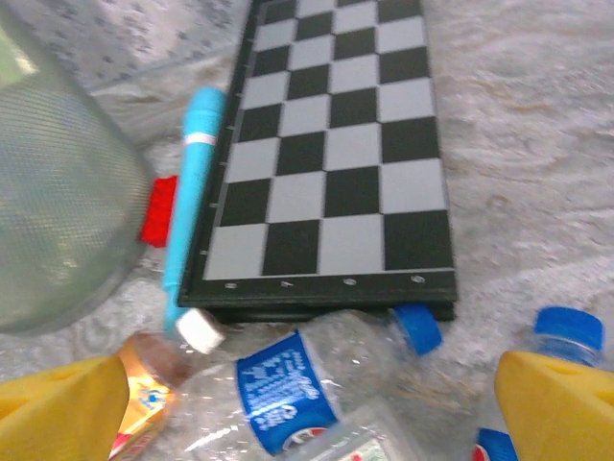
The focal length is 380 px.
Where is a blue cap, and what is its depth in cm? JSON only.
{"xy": [420, 327], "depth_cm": 20.4}
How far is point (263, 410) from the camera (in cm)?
18.8
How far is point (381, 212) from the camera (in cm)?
24.1
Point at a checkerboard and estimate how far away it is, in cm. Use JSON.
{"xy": [324, 213], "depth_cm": 25.3}
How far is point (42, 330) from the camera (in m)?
0.319
